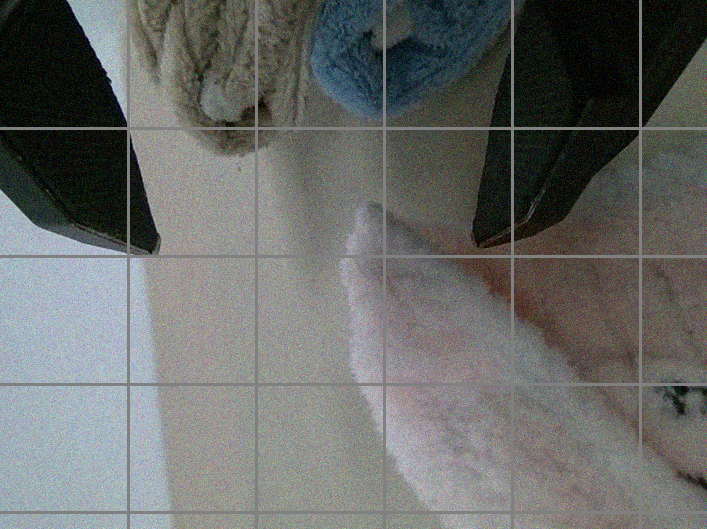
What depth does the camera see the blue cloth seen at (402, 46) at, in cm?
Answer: 10.1cm.
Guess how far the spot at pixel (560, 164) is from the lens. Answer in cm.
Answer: 6.3cm.
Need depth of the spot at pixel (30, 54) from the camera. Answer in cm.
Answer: 6.4cm.
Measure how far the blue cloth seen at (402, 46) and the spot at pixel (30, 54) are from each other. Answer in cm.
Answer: 6.9cm.
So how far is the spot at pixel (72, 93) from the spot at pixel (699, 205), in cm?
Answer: 10.1cm.
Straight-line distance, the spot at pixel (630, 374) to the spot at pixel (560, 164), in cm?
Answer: 3.9cm.
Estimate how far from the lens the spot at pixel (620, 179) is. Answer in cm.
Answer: 8.1cm.
